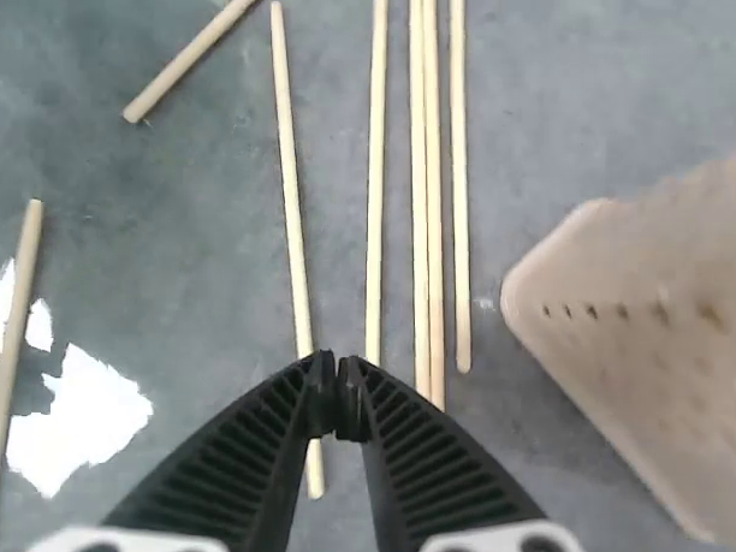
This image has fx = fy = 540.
Q1. Range to pixel [492, 377]? No need to be exact.
A1. 22 centimeters

Q2. Say whether pixel [325, 21] sits closer to the lens than pixel [28, 538] does. Yes or no?
A2. No

Q3. What's the distance from my viewpoint to pixel [207, 390]? No need to be exact.
A3. 21 centimeters

